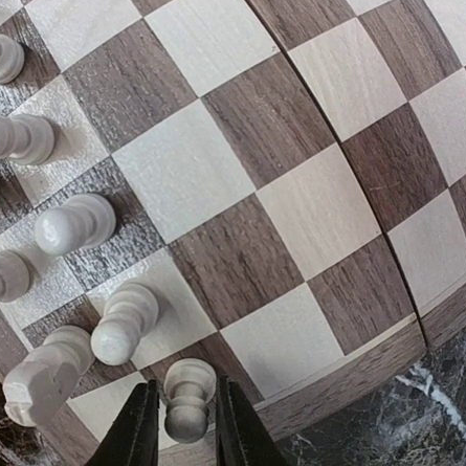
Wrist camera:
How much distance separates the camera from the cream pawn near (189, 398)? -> 8.9 centimetres
